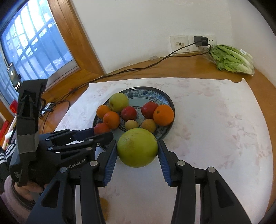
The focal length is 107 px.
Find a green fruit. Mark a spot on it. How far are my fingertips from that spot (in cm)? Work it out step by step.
Where the fingertips would meet: at (139, 145), depth ≈ 12.9 cm
Green fruit: at (137, 147), depth ≈ 9.8 cm
Ahead = object depth - fingertip depth = 9.8 - 12.9 = -3.1 cm
Right of the fingertips ≈ -0.2 cm
Down from the fingertips ≈ -0.6 cm
Straight-line distance = √(ahead² + right² + down²) = √((-3.1)² + (-0.2)² + (-0.6)²) = 3.2 cm
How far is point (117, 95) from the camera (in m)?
0.22
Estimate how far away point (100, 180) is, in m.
0.06
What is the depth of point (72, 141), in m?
0.16
